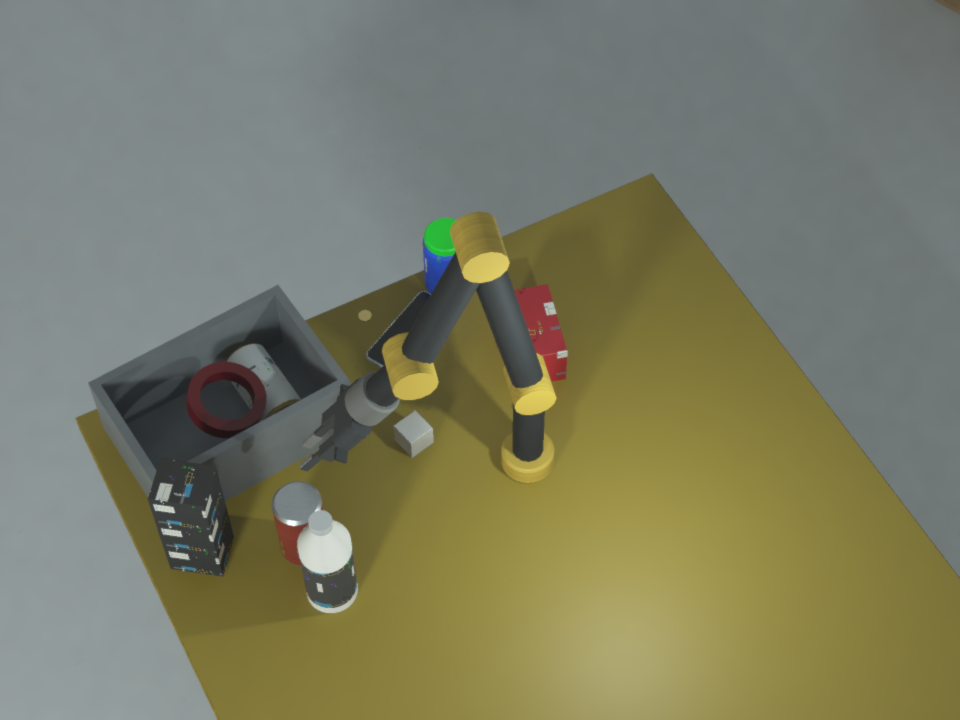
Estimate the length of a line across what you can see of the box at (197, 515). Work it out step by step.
Physical size ≈ 9.3 cm
Edges: (157, 526), (226, 508)
Size in pixels = sqrt((226 - 157)^2 + (526 - 508)^2) = 71 px
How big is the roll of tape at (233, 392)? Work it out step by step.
Physical size ≈ 11.3 cm
Edges: (190, 417), (259, 379)
Size in pixels = sqrt((259 - 190)^2 + (417 - 379)^2) = 79 px
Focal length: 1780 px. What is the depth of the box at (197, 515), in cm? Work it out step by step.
Depth = focal length * physical size / size in pixels = 1780 * 9.3 / 71 = 233.2 cm
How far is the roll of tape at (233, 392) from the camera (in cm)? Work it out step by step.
Depth = focal length * physical size / size in pixels = 1780 * 11.3 / 79 = 254.6 cm
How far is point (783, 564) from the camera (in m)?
2.404
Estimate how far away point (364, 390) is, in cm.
218.6
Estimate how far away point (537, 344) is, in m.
2.522
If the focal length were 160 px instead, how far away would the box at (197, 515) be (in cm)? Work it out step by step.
Depth = focal length * physical size / size in pixels = 160 * 9.3 / 71 = 21.0 cm
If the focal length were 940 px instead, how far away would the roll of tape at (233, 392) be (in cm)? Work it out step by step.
Depth = focal length * physical size / size in pixels = 940 * 11.3 / 79 = 134.5 cm
